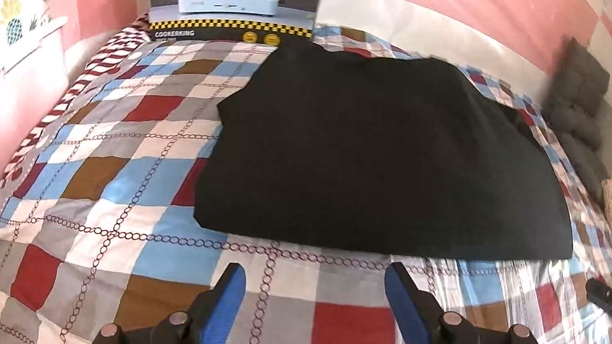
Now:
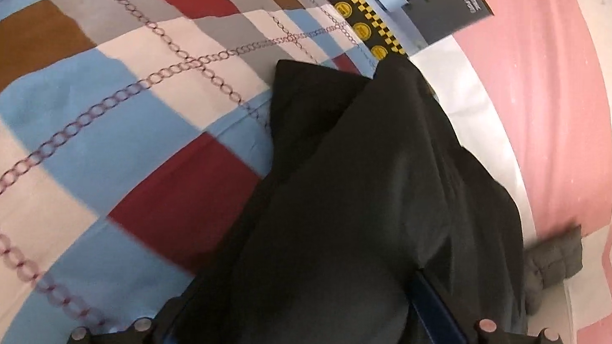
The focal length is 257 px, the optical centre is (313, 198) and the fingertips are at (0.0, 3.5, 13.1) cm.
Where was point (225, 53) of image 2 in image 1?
[189, 122]
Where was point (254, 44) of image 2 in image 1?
[202, 107]
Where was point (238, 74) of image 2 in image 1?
[200, 126]
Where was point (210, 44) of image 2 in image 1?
[179, 123]
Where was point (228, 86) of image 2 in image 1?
[198, 135]
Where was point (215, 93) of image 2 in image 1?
[194, 141]
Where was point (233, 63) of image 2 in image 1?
[196, 124]
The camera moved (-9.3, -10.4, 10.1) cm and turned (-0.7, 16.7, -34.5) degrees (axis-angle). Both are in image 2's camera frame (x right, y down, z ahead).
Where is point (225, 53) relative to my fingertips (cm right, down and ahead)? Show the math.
Same point in image 1: (189, 122)
Lens distortion: large, but it mostly cancels out here
Corrected for the turn = (189, 122) rotated by (0.7, -16.7, 34.5) degrees = (168, 14)
Parallax in x = 168 - 225 = -57 px
Pixels from centre = 168 - 313 = -145 px
Depth = (focal length * move right - pixels from centre * move ahead) / parallax = (257 * (-9.3) - (-145) * 10.1) / (-57) = (-2390.1 - (-1464.5)) / (-57) = -925.6 / (-57) = 16.2 cm
Right of the camera: about -6.6 cm
Down from the camera: about -10.8 cm
From the fingertips = (right, down, depth) - fingertips = (-6.6, -10.8, 16.2) - (0.0, 3.5, 13.1) = (-6.6, -14.3, 3.1) cm
Between the fingers? no
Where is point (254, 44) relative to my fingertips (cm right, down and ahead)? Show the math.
Same point in image 1: (202, 107)
Lens distortion: large, but it mostly cancels out here
Corrected for the turn = (202, 107) rotated by (0.7, -16.7, 34.5) degrees = (192, 12)
Parallax in x = 192 - 254 = -62 px
Pixels from centre = 192 - 313 = -121 px
Depth = (focal length * move right - pixels from centre * move ahead) / parallax = (257 * (-9.3) - (-121) * 10.1) / (-62) = (-2390.1 - (-1222.1)) / (-62) = -1168 / (-62) = 18.8 cm
Right of the camera: about -5.1 cm
Down from the camera: about -13.2 cm
From the fingertips = (right, down, depth) - fingertips = (-5.1, -13.2, 18.8) - (0.0, 3.5, 13.1) = (-5.1, -16.7, 5.7) cm
Between the fingers? no
